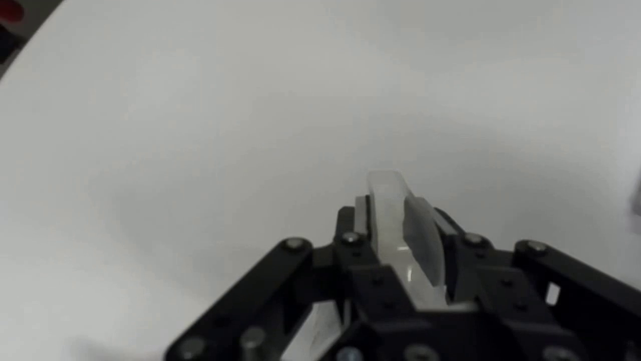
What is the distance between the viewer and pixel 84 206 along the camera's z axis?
24.0 centimetres

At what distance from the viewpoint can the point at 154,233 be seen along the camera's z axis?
0.796ft

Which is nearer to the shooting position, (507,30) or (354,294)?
(354,294)

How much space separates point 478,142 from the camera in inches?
9.37

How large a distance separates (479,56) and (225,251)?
0.207 meters

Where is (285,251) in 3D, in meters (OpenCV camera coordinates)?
(-0.011, 0.023, 0.117)

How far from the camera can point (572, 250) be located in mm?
246

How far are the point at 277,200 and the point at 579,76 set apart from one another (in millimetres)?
209

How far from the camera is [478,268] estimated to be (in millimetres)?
108

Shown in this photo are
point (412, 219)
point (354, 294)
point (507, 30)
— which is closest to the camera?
point (354, 294)

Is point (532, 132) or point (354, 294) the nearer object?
point (354, 294)

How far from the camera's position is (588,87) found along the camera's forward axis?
23.5cm

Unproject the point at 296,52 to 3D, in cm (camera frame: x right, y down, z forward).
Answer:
(-1.5, -8.1, 23.1)

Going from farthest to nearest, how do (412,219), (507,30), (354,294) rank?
(507,30) → (412,219) → (354,294)

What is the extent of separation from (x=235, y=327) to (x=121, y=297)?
0.203 meters

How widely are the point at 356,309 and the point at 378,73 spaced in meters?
0.171

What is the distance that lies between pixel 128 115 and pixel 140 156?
0.087 feet

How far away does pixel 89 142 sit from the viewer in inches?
9.29

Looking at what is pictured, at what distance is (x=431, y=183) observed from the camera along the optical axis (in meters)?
0.240

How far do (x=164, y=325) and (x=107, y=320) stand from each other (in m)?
0.038

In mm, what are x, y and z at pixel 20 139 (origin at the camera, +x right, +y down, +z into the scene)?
(-192, -27, 235)

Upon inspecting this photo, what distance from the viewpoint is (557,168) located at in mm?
240

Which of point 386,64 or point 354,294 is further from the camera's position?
point 386,64
